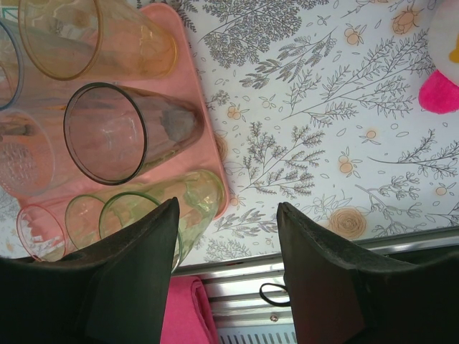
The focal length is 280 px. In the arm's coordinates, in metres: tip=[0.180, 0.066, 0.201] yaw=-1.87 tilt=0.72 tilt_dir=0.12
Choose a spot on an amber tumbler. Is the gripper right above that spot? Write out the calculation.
Amber tumbler: pixel (65, 36)
Where the gripper would land: (286, 153)
Offset right in the picture: about -0.173 m
Offset up in the picture: about 0.112 m
Picture right, in the arm's axes = (cos(yaw), sin(yaw)) = (cos(-1.87), sin(-1.87)) = (-0.295, -0.956)
Picture up, in the arm's axes = (-sin(yaw), cos(yaw)) = (0.956, -0.295)
Move = offset right * picture right + offset up * picture up = -0.173 * (-0.295, -0.956) + 0.112 * (0.956, -0.295) = (0.158, 0.132) m
Target = tip + move = (0.180, 0.066) + (0.158, 0.132) = (0.338, 0.198) m
Length of the move = sqrt(0.158^2 + 0.132^2) = 0.206 m
Lined up (within 0.02 m)? 0.206 >= 0.02, so no
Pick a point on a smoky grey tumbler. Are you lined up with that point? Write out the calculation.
Smoky grey tumbler: pixel (107, 132)
Where the gripper would land: (286, 153)
Offset right in the picture: about -0.143 m
Offset up in the picture: about 0.029 m
Picture right, in the arm's axes = (cos(yaw), sin(yaw)) = (cos(-1.87), sin(-1.87)) = (-0.295, -0.956)
Picture up, in the arm's axes = (-sin(yaw), cos(yaw)) = (0.956, -0.295)
Move = offset right * picture right + offset up * picture up = -0.143 * (-0.295, -0.956) + 0.029 * (0.956, -0.295) = (0.070, 0.128) m
Target = tip + move = (0.180, 0.066) + (0.070, 0.128) = (0.250, 0.194) m
Length of the move = sqrt(0.070^2 + 0.128^2) = 0.146 m
Lined up (within 0.02 m)? 0.146 >= 0.02, so no
